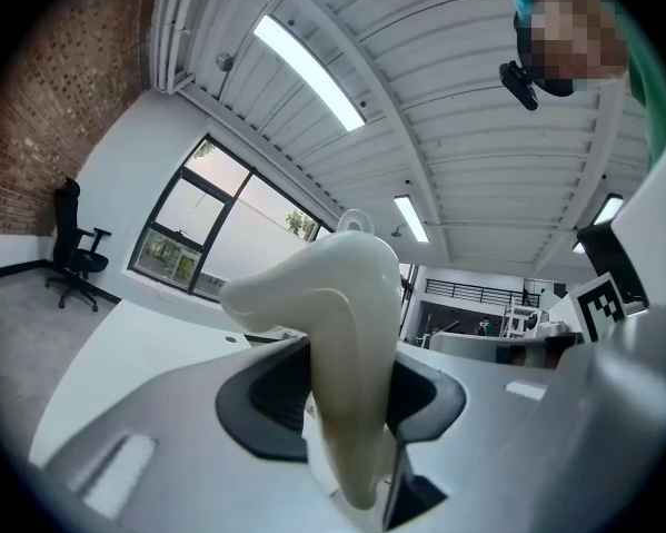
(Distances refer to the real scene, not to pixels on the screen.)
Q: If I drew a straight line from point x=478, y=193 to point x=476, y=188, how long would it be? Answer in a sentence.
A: The real-world distance between point x=478, y=193 and point x=476, y=188 is approximately 0.09 meters.
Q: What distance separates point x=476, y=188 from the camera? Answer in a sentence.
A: Looking through the camera, point x=476, y=188 is about 1.56 meters away.
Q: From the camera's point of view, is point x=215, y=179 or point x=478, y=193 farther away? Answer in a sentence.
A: Between point x=478, y=193 and point x=215, y=179, the one lying at greater depth is point x=215, y=179.
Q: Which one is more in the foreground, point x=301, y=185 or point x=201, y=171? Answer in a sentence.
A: Comparing point x=301, y=185 with point x=201, y=171, the nearer to the camera is point x=201, y=171.
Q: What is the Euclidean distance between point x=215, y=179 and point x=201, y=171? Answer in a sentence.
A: A straight line from point x=215, y=179 to point x=201, y=171 would be 0.23 meters long.
